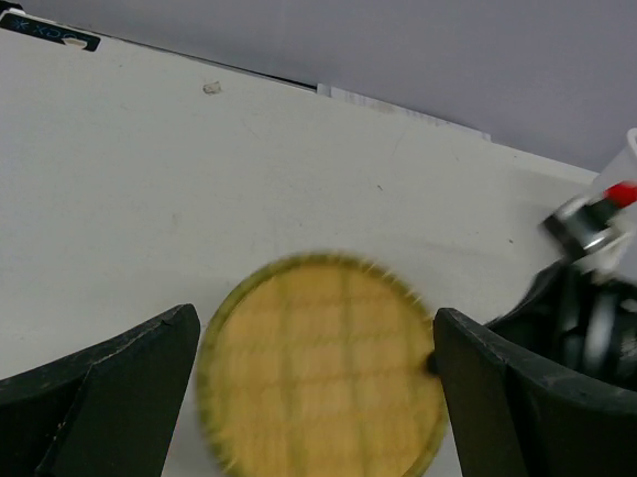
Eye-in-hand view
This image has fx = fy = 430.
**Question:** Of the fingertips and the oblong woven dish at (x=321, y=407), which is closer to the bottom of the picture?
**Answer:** the oblong woven dish at (x=321, y=407)

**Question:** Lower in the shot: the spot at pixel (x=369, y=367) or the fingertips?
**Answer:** the spot at pixel (x=369, y=367)

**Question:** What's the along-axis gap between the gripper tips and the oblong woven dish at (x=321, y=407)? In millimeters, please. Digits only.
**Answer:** 32

